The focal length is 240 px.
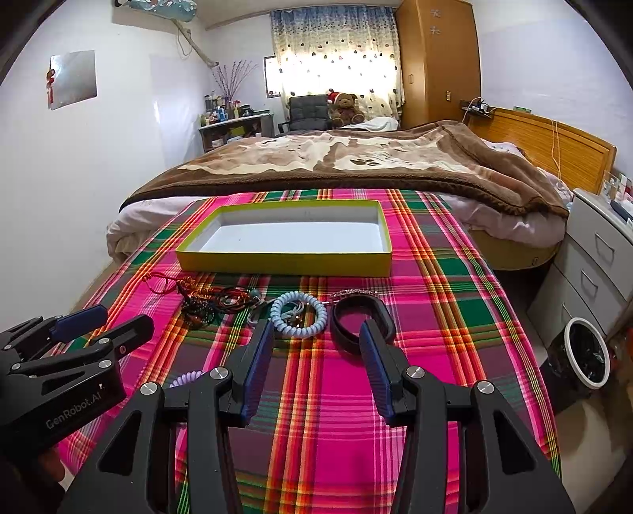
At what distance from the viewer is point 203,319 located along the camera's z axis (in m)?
0.232

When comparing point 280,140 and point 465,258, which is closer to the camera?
point 465,258

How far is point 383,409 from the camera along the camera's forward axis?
71 mm

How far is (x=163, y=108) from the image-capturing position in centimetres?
147.2

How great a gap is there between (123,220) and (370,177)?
0.818 m

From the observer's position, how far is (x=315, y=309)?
0.789 ft

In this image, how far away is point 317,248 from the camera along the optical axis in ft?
1.064

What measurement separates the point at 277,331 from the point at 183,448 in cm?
13.8

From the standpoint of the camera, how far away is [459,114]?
1488 millimetres

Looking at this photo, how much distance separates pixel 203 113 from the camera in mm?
2101

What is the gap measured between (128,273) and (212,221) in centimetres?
17.2

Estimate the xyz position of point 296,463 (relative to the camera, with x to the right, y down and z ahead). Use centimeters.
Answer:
(-1.2, 13.2, 12.2)

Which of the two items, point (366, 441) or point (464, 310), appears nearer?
point (366, 441)

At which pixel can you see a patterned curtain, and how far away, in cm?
(336, 60), 193.4 cm

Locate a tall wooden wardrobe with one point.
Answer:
(435, 60)

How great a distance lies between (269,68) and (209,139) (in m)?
1.076

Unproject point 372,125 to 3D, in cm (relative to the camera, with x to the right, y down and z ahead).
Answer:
(57.7, -140.2, 210.6)

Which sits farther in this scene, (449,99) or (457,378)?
(449,99)

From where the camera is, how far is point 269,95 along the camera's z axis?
2.238m
